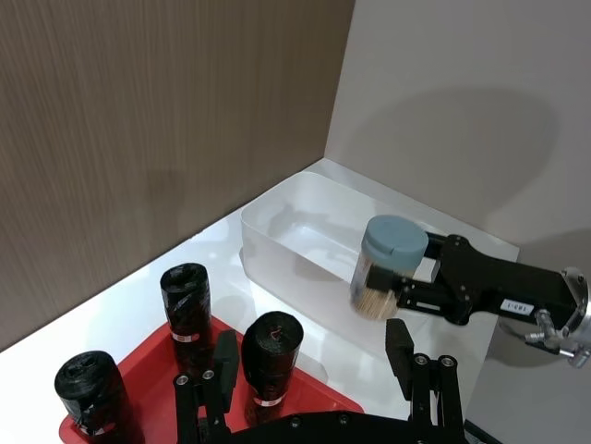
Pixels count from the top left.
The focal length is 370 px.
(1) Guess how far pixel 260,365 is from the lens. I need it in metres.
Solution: 0.321
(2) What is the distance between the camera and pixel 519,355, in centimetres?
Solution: 87.2
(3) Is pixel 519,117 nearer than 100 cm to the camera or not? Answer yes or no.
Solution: Yes
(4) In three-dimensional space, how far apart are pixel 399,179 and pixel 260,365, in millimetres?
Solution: 638
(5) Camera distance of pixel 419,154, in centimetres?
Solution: 79.9
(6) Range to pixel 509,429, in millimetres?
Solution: 988
